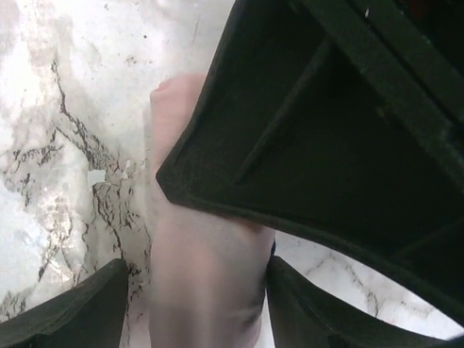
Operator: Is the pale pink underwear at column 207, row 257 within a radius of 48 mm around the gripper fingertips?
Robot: Yep.
